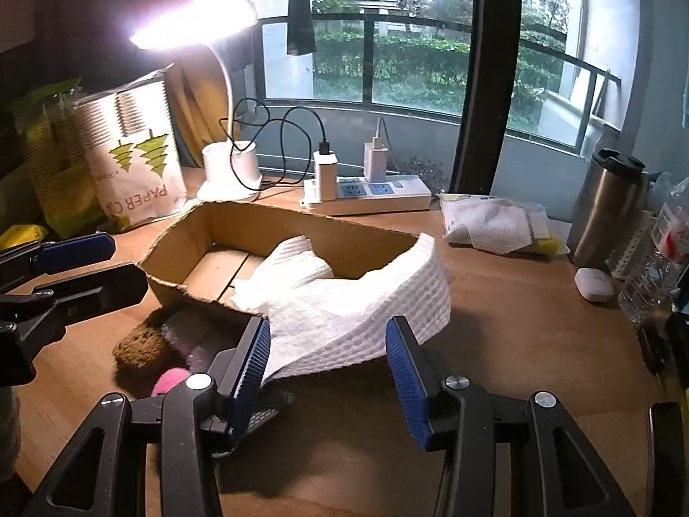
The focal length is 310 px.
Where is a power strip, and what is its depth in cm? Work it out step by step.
Pixel: (402, 192)
Edge pixels: (303, 197), (430, 191)
Apparent span = √((430 − 303)² + (197 − 191)²) = 127 px
Real span ≈ 19.1 cm
Depth = focal length × real span / apparent span = 310 × 19.1 / 127 = 46.6 cm
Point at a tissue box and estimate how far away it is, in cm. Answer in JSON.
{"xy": [217, 244], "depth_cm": 37.5}
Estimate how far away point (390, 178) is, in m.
0.473
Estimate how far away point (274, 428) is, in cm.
20.6
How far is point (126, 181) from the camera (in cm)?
36.5
